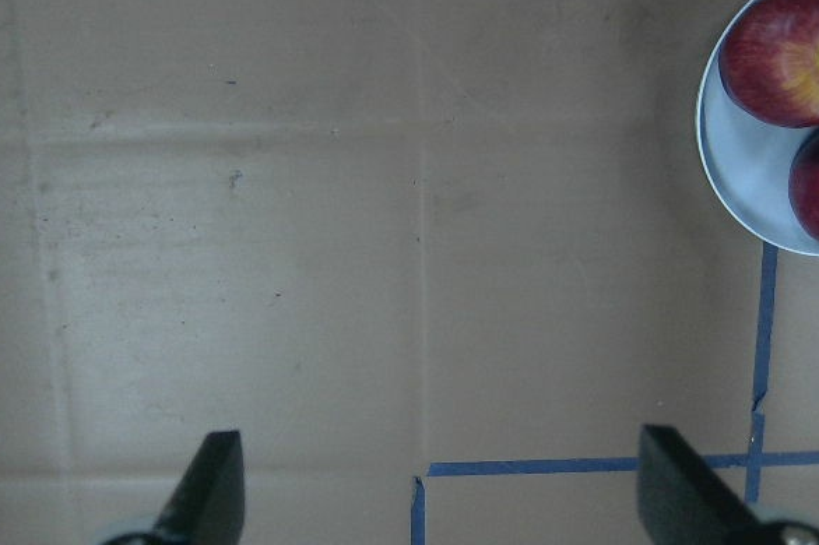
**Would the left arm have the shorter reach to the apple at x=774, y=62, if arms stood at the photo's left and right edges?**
No

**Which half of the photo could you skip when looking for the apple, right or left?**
Left

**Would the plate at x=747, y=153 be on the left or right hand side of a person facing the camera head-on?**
Left

